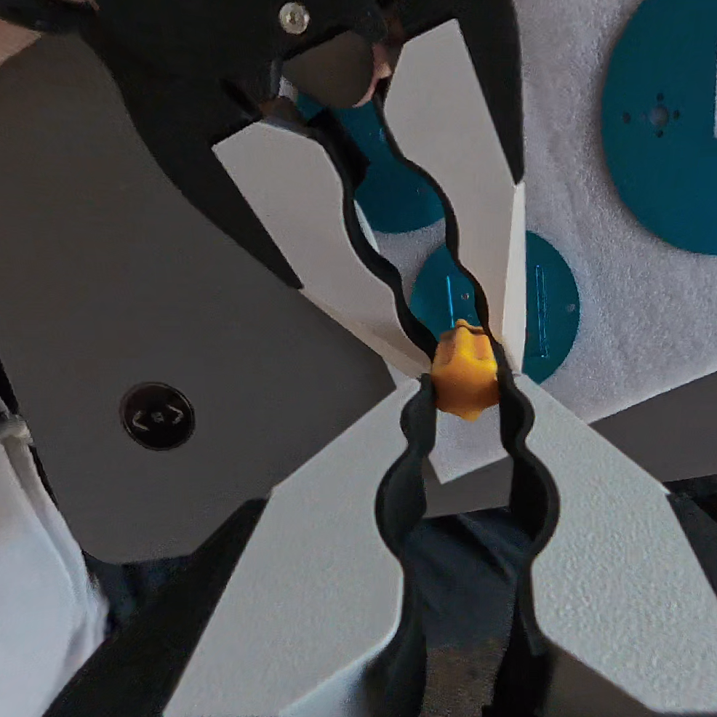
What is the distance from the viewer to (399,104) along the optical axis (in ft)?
0.50

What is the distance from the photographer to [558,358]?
27.2 cm

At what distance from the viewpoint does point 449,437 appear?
289 millimetres

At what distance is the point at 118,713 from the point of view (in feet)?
0.22

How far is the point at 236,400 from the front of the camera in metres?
0.31

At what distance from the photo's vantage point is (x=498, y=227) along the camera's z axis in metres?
0.16

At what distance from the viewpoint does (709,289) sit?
0.26 meters
